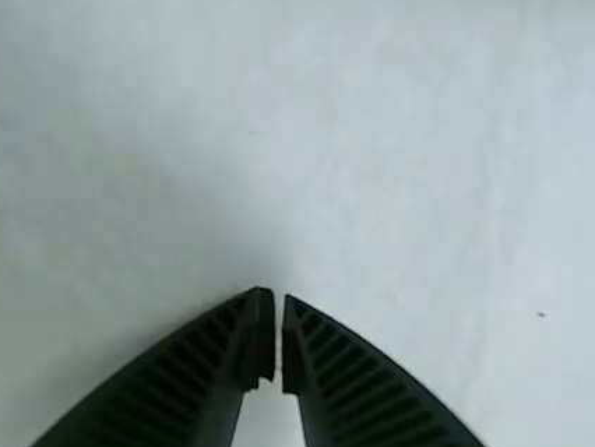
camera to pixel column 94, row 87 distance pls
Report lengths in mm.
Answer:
about 117 mm
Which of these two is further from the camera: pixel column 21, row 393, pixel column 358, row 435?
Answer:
pixel column 21, row 393
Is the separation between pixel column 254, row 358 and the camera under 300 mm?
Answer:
yes
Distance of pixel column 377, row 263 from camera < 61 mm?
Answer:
no
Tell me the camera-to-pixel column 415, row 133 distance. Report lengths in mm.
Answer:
about 123 mm
